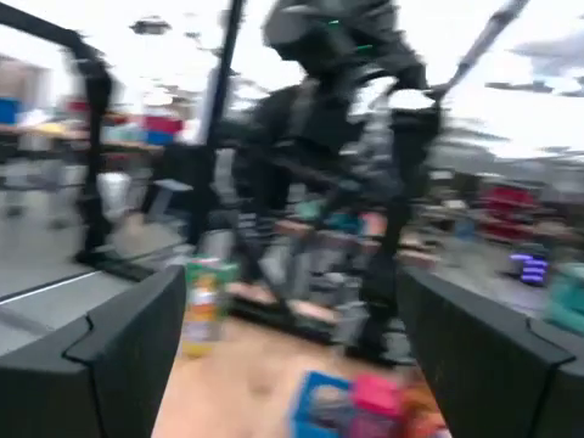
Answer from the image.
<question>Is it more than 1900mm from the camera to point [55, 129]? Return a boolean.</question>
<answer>True</answer>
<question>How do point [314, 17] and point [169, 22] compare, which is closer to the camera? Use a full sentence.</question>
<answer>Out of point [314, 17] and point [169, 22], closest to the camera is point [314, 17].</answer>
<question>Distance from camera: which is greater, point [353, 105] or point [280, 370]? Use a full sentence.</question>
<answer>Comparing point [280, 370] and point [353, 105], the more distant object is point [280, 370].</answer>
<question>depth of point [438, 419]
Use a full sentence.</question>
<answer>The distance from the camera to point [438, 419] is 409mm.</answer>
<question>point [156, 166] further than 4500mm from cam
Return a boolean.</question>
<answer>False</answer>
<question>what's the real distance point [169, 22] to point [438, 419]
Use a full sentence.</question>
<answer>The distance from point [169, 22] to point [438, 419] is 3741mm.</answer>
